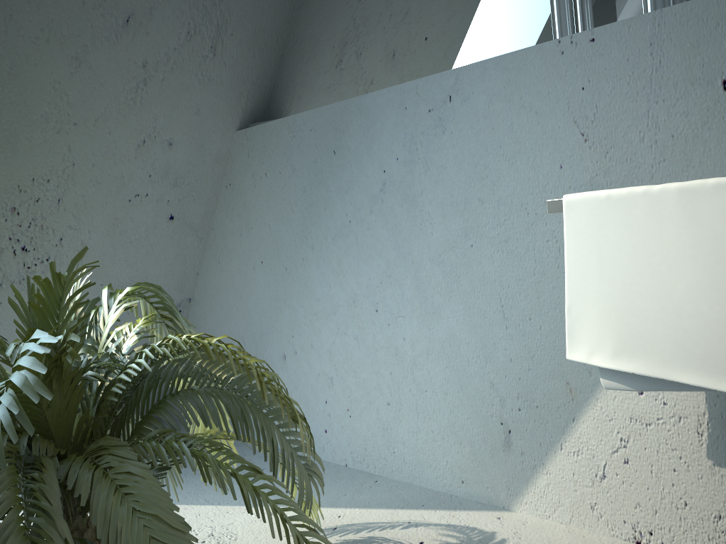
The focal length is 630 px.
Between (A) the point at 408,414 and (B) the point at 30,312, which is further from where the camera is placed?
(A) the point at 408,414

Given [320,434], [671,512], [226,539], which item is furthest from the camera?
[320,434]

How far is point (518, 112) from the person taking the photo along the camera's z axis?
5.09 feet

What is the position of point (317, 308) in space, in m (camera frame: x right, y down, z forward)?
(-0.16, 0.13, 2.17)

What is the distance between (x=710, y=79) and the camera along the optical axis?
1264mm

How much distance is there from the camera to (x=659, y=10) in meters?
1.30

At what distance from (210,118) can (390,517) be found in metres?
1.44

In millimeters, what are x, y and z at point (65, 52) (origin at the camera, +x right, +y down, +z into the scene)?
(-815, -604, 1724)

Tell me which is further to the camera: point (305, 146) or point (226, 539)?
point (305, 146)

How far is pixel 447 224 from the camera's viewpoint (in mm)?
1751

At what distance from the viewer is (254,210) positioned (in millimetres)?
2316

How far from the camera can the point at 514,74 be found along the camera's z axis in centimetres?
154

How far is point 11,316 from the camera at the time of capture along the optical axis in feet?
6.95

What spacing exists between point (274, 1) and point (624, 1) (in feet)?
3.72

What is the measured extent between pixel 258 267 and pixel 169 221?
1.22 ft

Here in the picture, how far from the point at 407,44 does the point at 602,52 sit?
0.66 meters

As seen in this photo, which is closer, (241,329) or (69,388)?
(69,388)

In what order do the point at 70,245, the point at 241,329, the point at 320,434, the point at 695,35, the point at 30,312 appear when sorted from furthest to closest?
the point at 241,329, the point at 320,434, the point at 70,245, the point at 695,35, the point at 30,312

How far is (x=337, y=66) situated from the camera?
82.1 inches

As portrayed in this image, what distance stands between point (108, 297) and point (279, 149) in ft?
2.86

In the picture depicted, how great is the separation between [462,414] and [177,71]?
138 cm

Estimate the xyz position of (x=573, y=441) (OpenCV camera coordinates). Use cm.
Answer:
(54, 43, 160)

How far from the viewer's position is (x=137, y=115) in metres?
1.99
